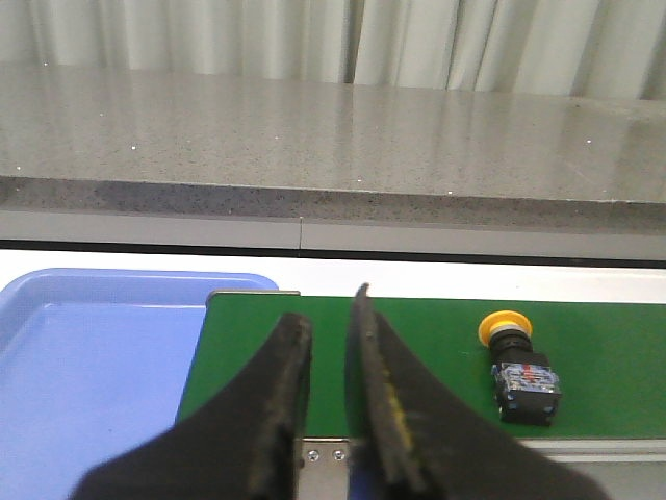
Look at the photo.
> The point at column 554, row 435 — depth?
325 mm.
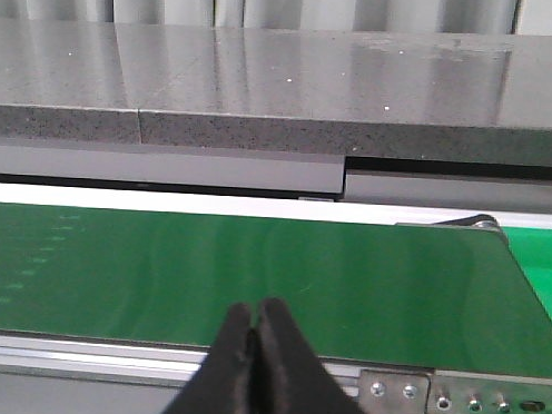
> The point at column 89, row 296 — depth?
321 mm.
